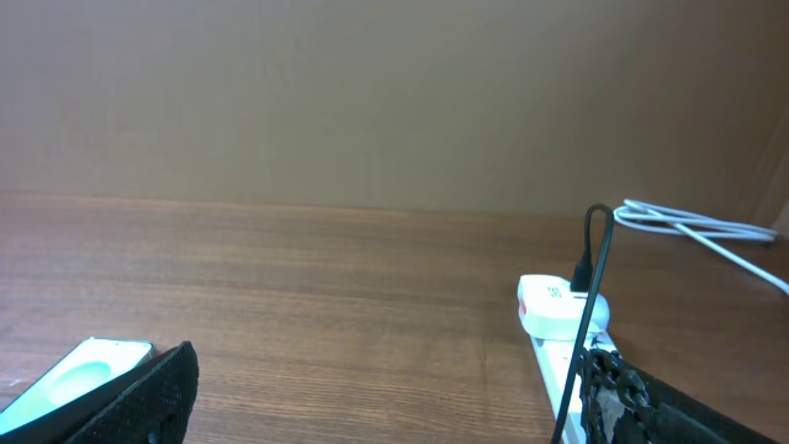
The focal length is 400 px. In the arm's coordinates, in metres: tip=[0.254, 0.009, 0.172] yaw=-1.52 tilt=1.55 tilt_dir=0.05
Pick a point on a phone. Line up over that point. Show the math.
Phone: at (102, 358)
Where the gripper would land: below the image
Offset right in the image ≈ -0.237 m
Offset up in the image ≈ 0.177 m
Image right, in the arm's axes = (cos(yaw), sin(yaw)) = (cos(-1.52), sin(-1.52)) = (0.051, -0.999)
Image up, in the arm's axes = (-sin(yaw), cos(yaw)) = (0.999, 0.051)
Move = offset right × image right + offset up × image up = -0.237 × (0.051, -0.999) + 0.177 × (0.999, 0.051) = (0.165, 0.246) m
Goal = tip + move = (0.254, 0.009) + (0.165, 0.246) = (0.419, 0.255) m
Distance to move = √(0.165² + 0.246²) = 0.296 m
Lined up before moving (within 0.02 m)? 0.296 ≥ 0.02, so no
